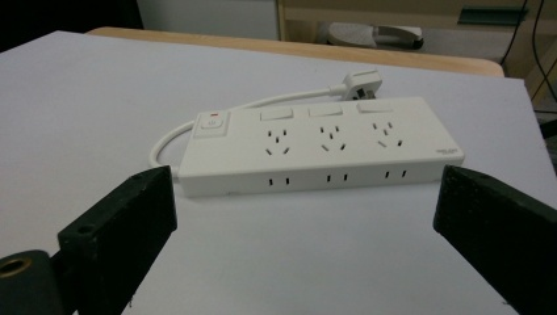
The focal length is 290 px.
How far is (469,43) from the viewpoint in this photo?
1.852 metres

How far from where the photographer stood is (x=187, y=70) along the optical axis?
40.4 centimetres

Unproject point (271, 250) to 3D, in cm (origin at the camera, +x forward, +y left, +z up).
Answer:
(18.7, 0.4, -6.1)

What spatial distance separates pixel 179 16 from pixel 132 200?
1.805m

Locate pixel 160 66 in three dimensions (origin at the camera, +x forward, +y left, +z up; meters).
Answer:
(0.422, 0.174, 0.135)

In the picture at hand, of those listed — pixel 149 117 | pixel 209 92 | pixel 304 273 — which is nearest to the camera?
pixel 304 273

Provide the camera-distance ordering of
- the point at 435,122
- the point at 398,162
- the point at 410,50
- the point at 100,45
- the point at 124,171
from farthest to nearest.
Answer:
1. the point at 410,50
2. the point at 100,45
3. the point at 124,171
4. the point at 435,122
5. the point at 398,162

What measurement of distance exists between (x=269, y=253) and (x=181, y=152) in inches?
5.29

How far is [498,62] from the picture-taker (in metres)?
1.641

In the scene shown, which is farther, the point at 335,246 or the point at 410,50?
the point at 410,50

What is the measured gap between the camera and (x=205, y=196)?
226 millimetres

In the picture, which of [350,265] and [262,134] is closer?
[350,265]

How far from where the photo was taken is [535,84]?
1245 millimetres

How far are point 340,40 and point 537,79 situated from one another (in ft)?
3.251

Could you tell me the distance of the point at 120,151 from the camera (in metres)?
0.278

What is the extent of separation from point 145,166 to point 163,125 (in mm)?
62

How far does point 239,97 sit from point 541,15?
1.430 meters

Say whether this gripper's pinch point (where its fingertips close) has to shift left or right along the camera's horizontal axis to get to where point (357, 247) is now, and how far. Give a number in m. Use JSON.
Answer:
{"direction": "right", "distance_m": 0.043}

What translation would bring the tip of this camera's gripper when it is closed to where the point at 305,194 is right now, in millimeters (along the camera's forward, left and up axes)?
(108, -12, -22)

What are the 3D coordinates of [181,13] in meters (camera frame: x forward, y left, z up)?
(1.584, 0.536, 0.801)

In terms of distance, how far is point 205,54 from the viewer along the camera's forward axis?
0.440 m

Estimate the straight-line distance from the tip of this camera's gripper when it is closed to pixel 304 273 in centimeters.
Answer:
9.0

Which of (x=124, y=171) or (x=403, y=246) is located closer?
(x=403, y=246)

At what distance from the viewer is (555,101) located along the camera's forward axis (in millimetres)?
1257

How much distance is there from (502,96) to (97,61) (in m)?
0.561

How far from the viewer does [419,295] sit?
0.520 feet

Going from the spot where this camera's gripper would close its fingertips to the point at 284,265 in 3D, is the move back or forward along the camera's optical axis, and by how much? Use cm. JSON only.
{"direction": "forward", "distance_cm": 6.6}
